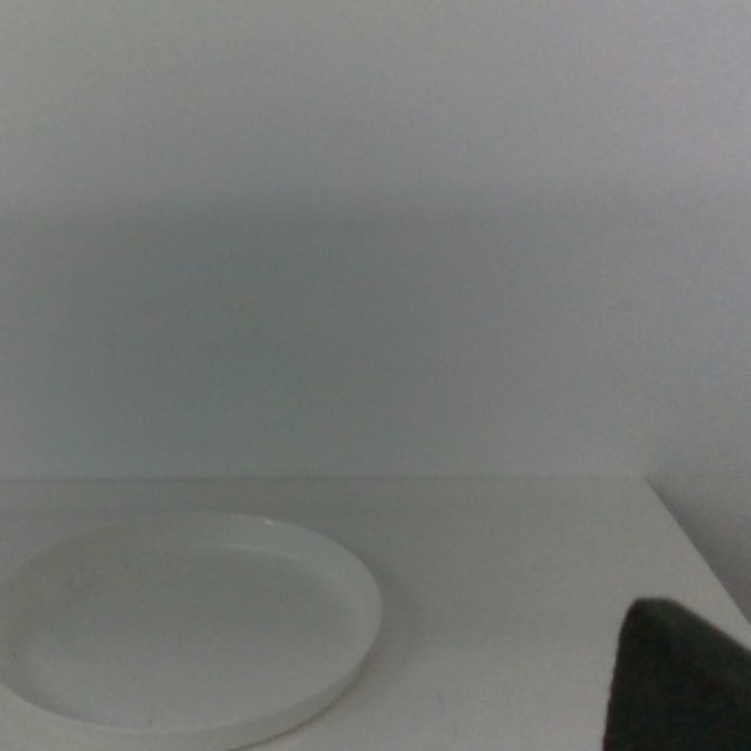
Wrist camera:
Projected onto the approach axis, the distance from the fingertips to the white bowl at (175, 628) comes to 33.1cm.
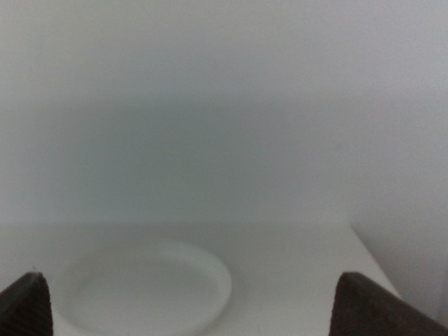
Projected onto the approach axis, the distance from the fingertips to the white bowl at (146, 290) comes to 32.8cm.
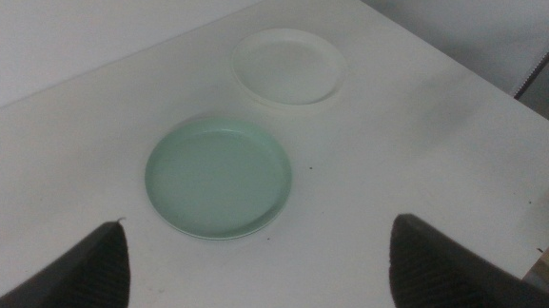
Projected onto the approach axis, the distance from the fingertips to the green bowl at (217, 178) comes to 39.8cm.
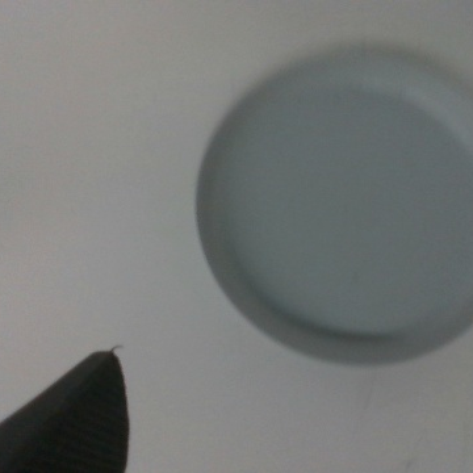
Projected onto the approach axis, the distance from the fingertips to the grey bowl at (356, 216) comes to 22.1cm.
